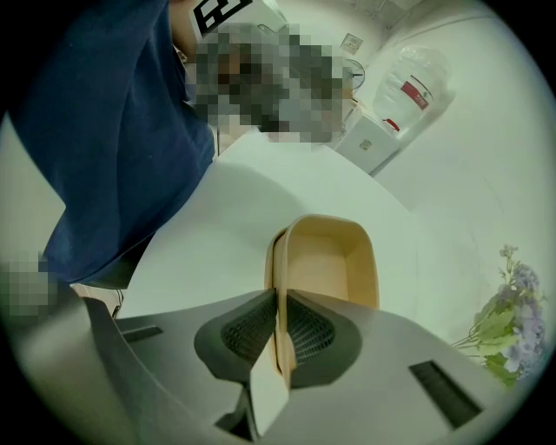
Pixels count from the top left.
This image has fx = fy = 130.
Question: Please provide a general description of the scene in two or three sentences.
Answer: A gripper with dark, ribbed fingertips is positioned at the edge of a tan, open-topped container on a white surface. A person in dark blue clothing is at the left, while flowers and a large clear bottle are visible on the right. Parts of the image have been obscured by pixelation.

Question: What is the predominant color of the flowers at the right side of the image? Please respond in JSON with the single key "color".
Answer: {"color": "purple"}

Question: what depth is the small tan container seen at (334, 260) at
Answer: 15.0 cm

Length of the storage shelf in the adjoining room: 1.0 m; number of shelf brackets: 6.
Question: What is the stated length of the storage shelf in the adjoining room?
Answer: 1.0 m

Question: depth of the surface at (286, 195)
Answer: 23.6 cm

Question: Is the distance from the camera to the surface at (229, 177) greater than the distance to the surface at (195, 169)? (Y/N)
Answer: Y

